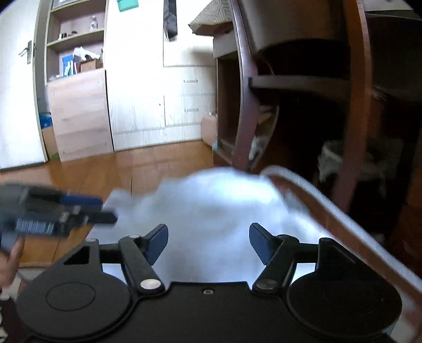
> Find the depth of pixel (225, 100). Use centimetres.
Somewhere near 91.4 cm.
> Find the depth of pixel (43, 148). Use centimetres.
110.5 cm.
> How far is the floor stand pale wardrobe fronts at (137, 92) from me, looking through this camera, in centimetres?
I'd say 115.4 cm.
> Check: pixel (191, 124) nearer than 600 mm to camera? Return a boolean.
false
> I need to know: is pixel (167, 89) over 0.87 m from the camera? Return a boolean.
true
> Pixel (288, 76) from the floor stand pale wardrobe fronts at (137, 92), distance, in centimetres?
They're about 110.5 cm apart.
